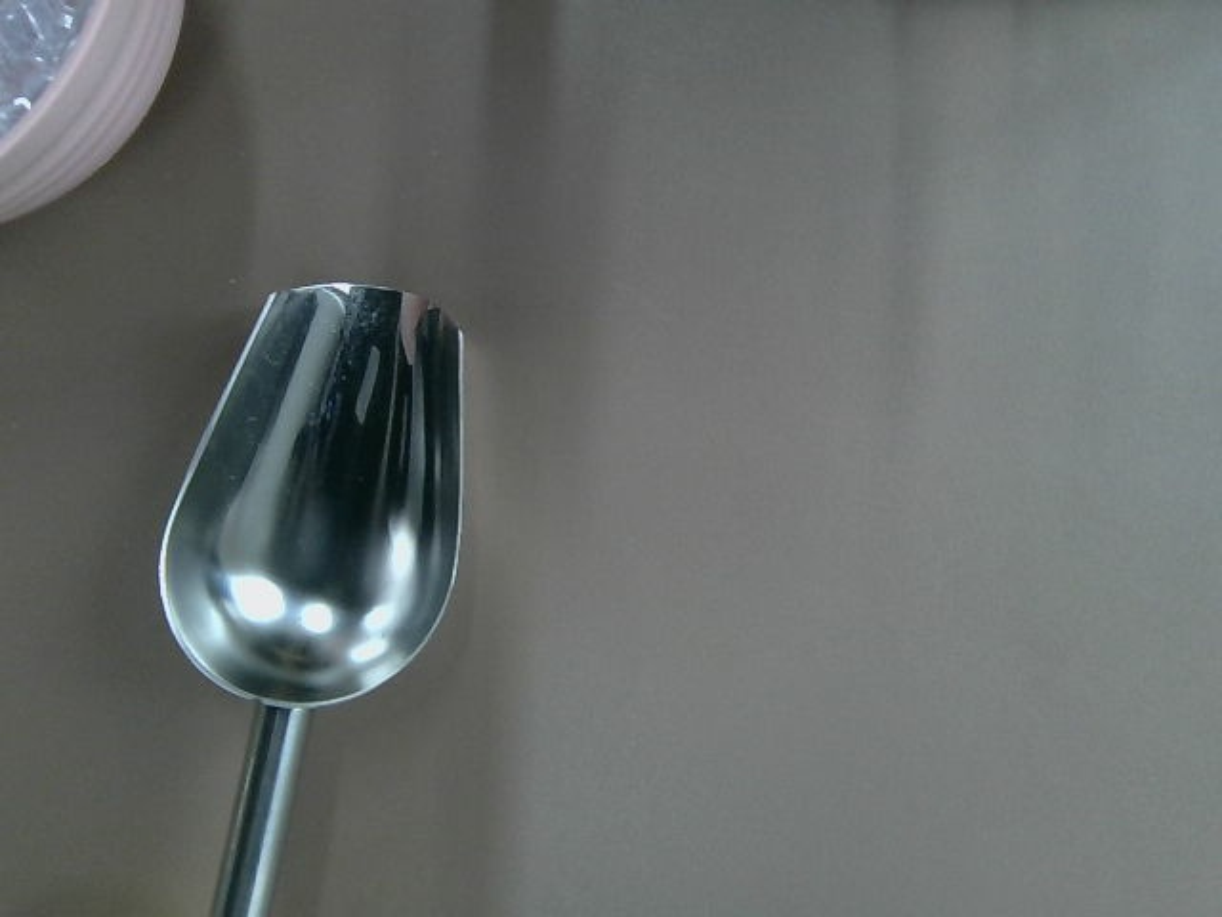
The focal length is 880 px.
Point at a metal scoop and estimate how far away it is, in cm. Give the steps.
Pixel: (312, 543)
Opposite edges: (162, 544), (419, 647)
Size in pixels = √((419 − 162)² + (647 − 544)²) = 277 px
Physical size ≈ 9.2 cm
Distance = focal length × physical size / size in pixels = 880 × 9.2 / 277 = 29.2 cm
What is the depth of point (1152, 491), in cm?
32.6
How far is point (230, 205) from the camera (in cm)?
32.7
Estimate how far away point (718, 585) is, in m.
0.330
